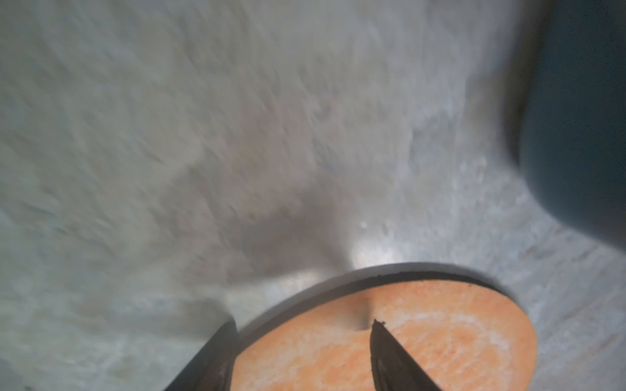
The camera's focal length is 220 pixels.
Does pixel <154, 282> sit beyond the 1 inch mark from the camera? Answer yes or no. yes
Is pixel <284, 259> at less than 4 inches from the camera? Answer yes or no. yes
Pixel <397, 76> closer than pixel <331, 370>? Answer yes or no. yes
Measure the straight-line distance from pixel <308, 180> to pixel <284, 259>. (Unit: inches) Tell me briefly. Best guess: 1.2 inches.
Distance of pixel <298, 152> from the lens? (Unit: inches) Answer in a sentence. It's roughly 2.7 inches from the lens.
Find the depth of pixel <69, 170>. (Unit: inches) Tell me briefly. Looks like 2.4 inches.
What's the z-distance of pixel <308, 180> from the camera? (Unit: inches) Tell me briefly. Somewhere near 2.9 inches.
